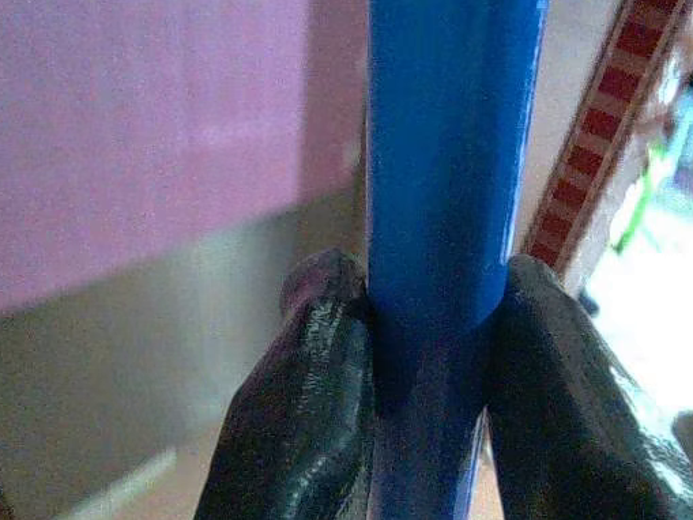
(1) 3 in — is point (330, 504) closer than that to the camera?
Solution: Yes
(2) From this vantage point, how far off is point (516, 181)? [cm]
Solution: 7.0 cm
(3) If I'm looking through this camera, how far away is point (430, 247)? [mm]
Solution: 70 mm
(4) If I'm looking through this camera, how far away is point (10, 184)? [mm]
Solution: 458 mm
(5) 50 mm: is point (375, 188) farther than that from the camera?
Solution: Yes
